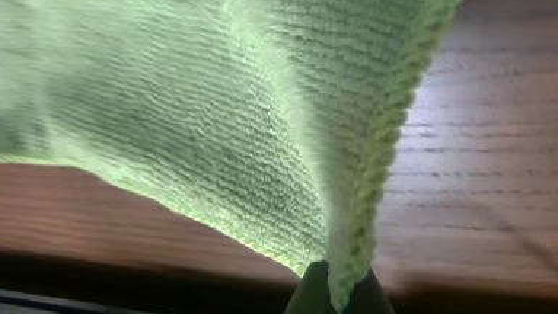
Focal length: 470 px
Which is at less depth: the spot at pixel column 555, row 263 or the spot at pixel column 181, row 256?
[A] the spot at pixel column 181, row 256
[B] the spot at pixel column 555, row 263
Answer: B
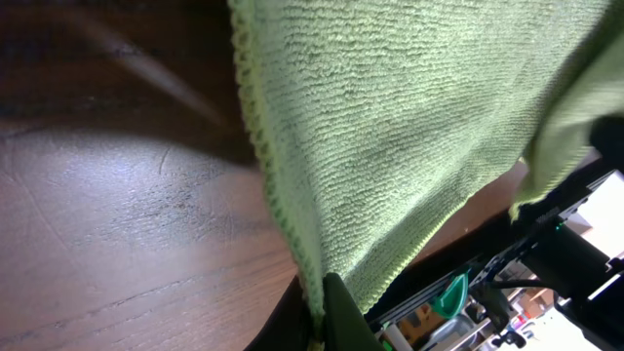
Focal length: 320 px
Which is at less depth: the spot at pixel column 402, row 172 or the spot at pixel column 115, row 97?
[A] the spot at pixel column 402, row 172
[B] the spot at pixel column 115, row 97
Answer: B
